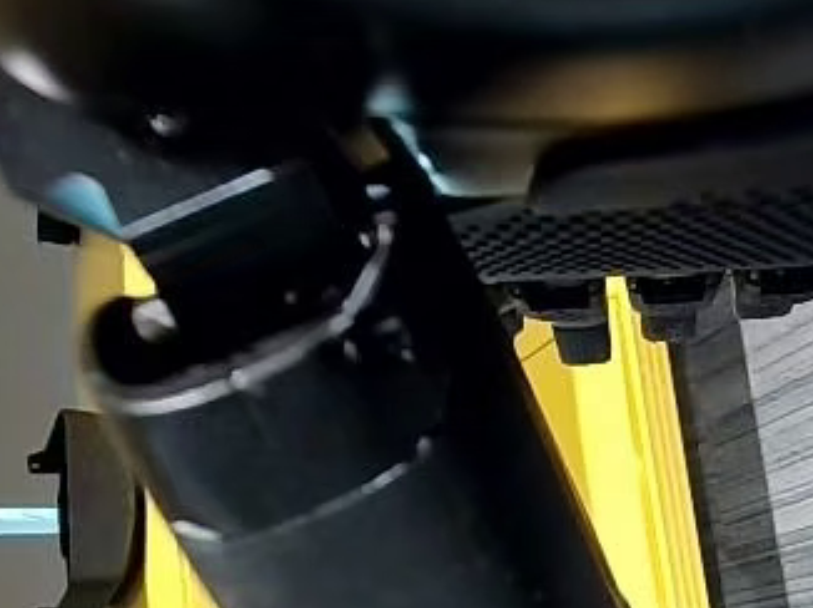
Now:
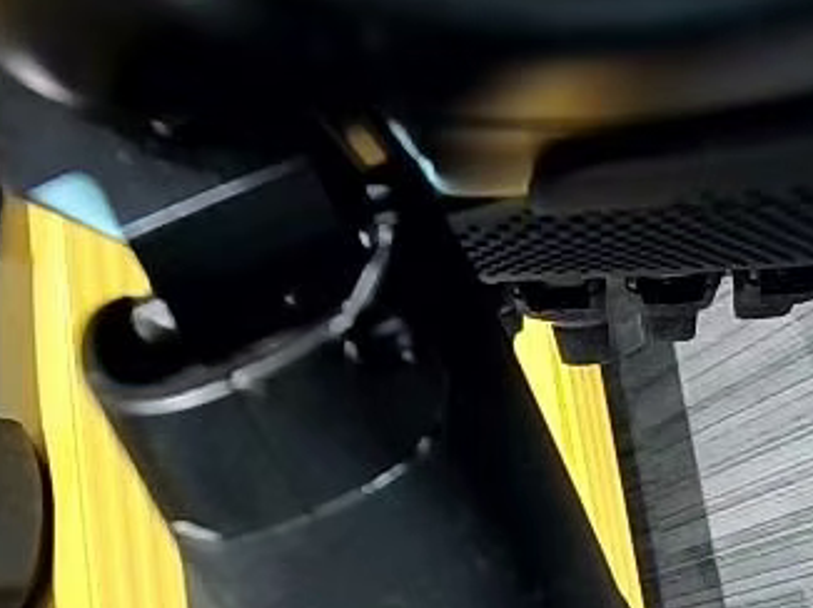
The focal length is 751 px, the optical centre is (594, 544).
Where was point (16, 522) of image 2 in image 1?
[110, 516]
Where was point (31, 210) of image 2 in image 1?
hidden
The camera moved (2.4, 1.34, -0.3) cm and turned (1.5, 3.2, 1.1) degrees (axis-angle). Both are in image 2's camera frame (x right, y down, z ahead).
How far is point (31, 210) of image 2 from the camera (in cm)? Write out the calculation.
Same point in image 1: hidden, so can't triangulate
Depth by eye ≈ 51.7 cm
